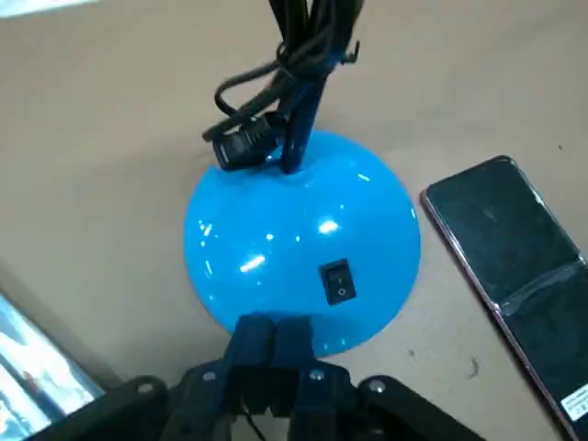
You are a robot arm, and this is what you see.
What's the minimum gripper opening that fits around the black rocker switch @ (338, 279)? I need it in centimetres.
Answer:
approximately 1.5 centimetres
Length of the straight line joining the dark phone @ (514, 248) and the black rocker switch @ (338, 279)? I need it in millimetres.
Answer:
approximately 125 millimetres
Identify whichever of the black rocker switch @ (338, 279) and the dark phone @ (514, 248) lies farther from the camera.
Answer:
the dark phone
